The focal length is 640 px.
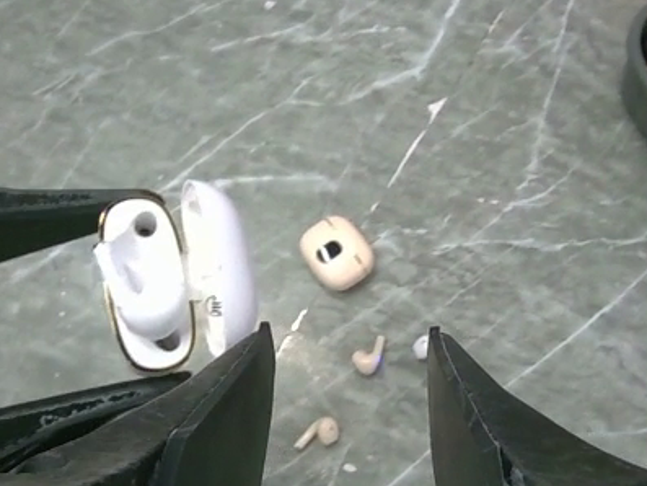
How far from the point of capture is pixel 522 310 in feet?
1.534

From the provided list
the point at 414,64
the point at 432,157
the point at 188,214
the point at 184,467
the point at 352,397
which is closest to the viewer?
the point at 184,467

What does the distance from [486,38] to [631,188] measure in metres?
0.182

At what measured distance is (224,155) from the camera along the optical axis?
0.522 metres

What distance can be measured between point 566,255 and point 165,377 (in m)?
0.373

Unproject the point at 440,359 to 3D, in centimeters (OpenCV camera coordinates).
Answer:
(2.3, 2.2, 12.1)

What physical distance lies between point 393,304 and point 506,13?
293mm

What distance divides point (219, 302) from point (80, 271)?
1.119ft

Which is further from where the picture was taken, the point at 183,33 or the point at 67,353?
the point at 183,33

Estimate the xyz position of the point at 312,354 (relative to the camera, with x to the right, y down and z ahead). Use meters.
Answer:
(-0.008, 0.080, 0.459)

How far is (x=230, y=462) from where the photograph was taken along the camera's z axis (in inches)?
4.22

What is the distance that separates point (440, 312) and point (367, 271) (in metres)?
0.063

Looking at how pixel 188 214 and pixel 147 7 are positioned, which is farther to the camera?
pixel 147 7

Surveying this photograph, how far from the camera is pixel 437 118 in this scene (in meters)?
0.532

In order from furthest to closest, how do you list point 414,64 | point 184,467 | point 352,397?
point 414,64 → point 352,397 → point 184,467

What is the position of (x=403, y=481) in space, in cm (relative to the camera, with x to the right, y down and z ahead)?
(5.4, 16.1, 42.4)

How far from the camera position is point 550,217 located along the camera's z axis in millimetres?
496

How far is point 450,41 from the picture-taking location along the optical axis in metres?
0.561

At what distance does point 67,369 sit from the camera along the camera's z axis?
0.460 metres

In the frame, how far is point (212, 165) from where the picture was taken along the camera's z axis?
1.702 feet

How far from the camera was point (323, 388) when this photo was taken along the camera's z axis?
17.71 inches

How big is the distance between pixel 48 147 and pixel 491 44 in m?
0.380

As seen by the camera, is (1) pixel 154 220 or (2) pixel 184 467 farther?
(1) pixel 154 220
